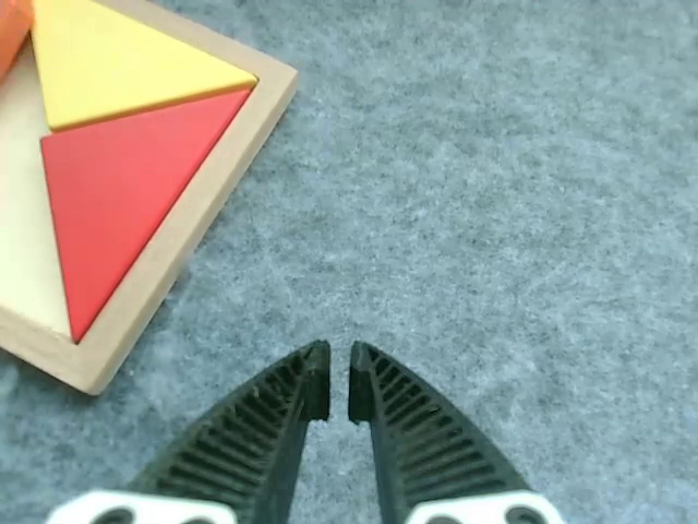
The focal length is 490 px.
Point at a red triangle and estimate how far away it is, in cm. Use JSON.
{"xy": [117, 174], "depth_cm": 15.3}
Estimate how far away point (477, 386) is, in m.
0.150
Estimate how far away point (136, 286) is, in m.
0.143
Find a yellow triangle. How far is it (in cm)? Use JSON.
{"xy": [107, 66], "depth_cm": 16.4}
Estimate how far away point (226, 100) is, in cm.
16.3
